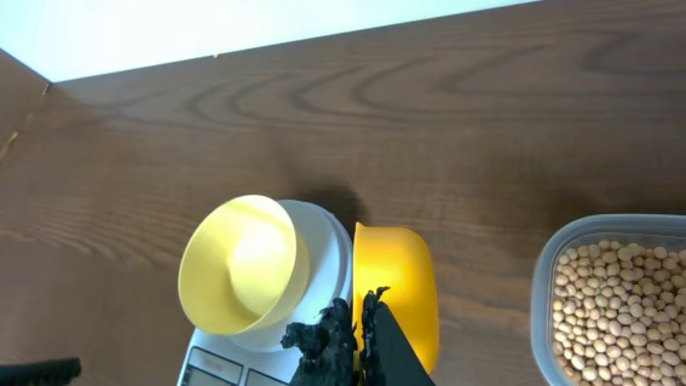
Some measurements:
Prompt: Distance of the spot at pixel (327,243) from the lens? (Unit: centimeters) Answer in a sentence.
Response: The distance from the camera to the spot at pixel (327,243) is 34.8 cm.

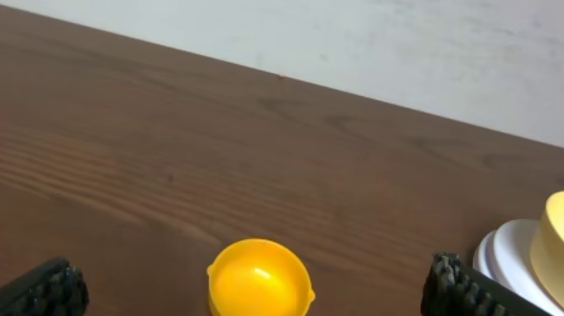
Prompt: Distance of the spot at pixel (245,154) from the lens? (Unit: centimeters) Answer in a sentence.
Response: The distance from the camera to the spot at pixel (245,154) is 41.9 cm.

